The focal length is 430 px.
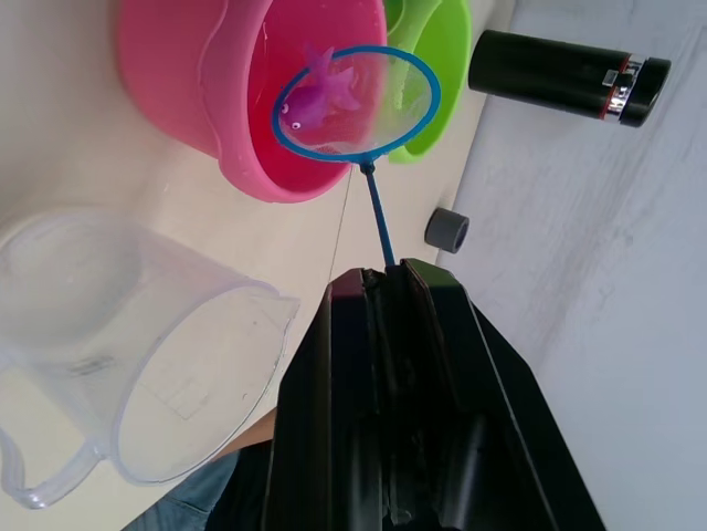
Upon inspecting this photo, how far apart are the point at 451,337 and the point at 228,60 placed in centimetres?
12.3

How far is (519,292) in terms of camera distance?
2.397 ft

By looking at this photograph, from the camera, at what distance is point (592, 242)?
650 mm

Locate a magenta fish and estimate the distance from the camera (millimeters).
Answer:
[322, 93], 178 millimeters

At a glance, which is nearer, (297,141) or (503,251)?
(297,141)

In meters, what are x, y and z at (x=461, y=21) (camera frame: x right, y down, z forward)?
(0.072, -0.160, 0.284)

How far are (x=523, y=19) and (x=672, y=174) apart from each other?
291 millimetres

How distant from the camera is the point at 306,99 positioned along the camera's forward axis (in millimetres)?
177

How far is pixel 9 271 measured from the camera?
168 millimetres

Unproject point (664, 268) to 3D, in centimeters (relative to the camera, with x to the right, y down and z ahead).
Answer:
(44.8, 0.7, 61.4)

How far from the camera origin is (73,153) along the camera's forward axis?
0.172 m

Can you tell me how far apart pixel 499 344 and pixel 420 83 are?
0.138 meters

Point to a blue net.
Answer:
(356, 102)

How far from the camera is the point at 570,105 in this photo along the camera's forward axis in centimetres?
47.7

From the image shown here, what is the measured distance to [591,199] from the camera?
0.630m

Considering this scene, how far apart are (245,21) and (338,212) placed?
0.260 m

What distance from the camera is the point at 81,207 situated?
0.184 m

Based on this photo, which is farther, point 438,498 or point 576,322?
point 576,322

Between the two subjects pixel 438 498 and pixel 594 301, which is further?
pixel 594 301
